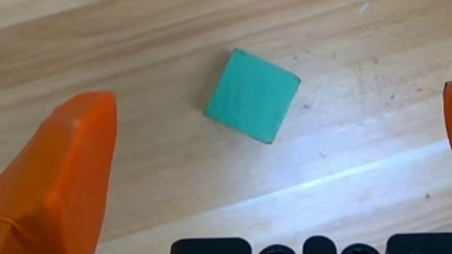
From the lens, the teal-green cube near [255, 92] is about 30.3 centimeters away.
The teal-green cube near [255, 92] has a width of 3.8 centimeters.
